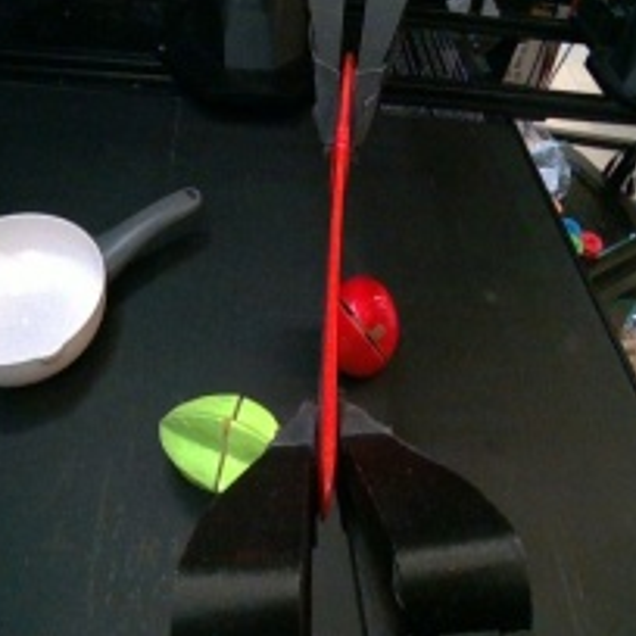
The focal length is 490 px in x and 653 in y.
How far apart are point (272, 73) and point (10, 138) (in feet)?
0.861

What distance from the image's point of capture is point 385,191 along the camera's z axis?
0.483m

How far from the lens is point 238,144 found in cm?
49.7

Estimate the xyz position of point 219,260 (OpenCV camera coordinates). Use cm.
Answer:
(-8.2, -3.6, 40.8)

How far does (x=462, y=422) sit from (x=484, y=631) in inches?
11.51

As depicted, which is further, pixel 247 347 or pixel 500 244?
pixel 500 244

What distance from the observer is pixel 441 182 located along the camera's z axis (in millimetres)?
502

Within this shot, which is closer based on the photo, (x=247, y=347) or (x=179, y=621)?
(x=179, y=621)

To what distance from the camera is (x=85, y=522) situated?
0.924ft

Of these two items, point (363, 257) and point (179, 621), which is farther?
point (363, 257)

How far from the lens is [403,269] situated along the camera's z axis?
0.427 meters

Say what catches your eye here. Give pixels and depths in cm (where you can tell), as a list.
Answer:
- white pan [7,288]: 35.6 cm
- knife [335,226]
- starfruit [219,431]: 27.8 cm

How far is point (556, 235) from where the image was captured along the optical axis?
1.578 ft

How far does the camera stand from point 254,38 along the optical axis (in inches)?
20.69

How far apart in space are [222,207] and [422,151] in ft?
0.728

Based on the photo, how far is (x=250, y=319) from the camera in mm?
378

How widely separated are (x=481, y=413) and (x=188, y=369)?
8.42 inches

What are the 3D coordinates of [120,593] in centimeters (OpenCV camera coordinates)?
(-11.0, 11.5, 26.3)
